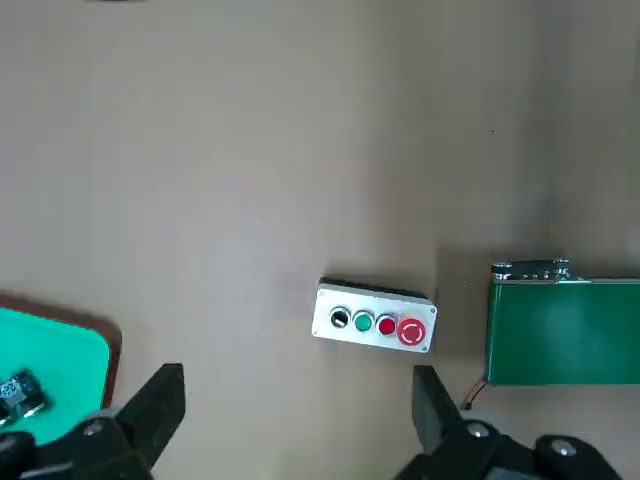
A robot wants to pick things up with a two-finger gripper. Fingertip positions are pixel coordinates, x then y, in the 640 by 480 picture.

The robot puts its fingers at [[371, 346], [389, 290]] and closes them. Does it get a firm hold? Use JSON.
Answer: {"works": true}

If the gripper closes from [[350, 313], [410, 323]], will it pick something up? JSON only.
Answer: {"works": false, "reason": "too_narrow"}

